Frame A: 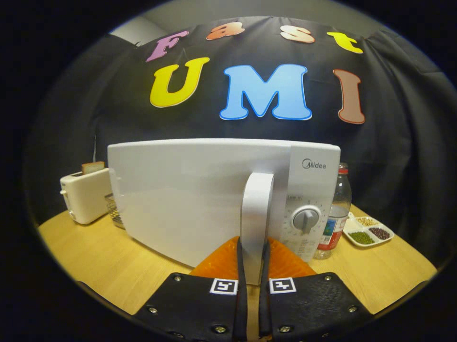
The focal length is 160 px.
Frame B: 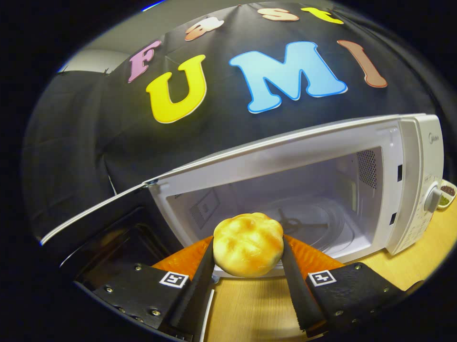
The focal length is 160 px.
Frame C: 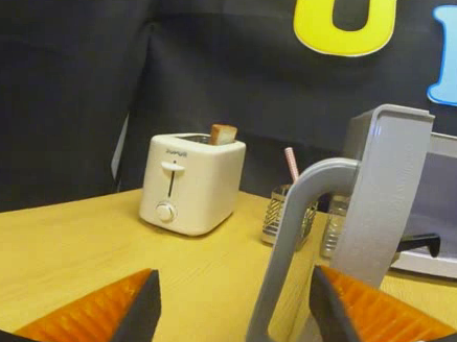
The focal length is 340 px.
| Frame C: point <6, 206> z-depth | 727mm |
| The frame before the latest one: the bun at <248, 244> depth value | 106mm |
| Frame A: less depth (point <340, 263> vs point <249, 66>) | point <340, 263> |
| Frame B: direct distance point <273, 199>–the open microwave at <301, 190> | 84mm |
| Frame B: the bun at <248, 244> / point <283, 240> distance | 37mm |
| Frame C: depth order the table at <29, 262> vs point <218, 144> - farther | point <218, 144> |
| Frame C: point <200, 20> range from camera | 918mm |
